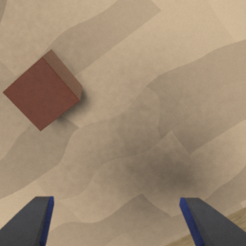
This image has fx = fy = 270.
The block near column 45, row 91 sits 116mm from the gripper's fingertips.
